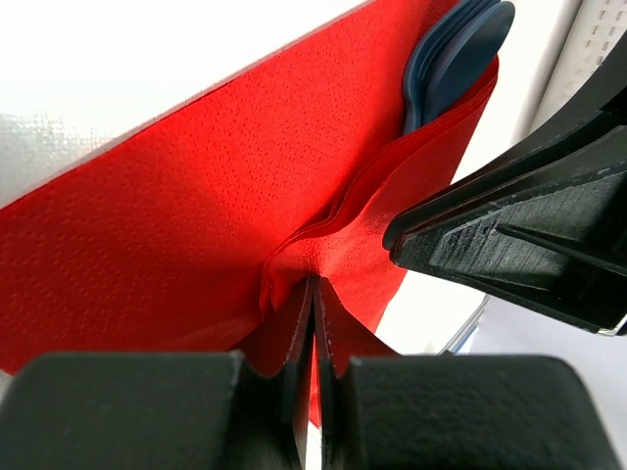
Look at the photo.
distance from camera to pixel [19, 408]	3.1 cm
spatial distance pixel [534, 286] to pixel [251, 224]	9.9 cm
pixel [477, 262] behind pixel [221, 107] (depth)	4.0 cm
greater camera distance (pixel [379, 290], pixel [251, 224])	pixel [379, 290]
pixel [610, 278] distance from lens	13.0 cm
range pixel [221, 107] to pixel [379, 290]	12.4 cm
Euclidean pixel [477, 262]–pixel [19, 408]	12.4 cm
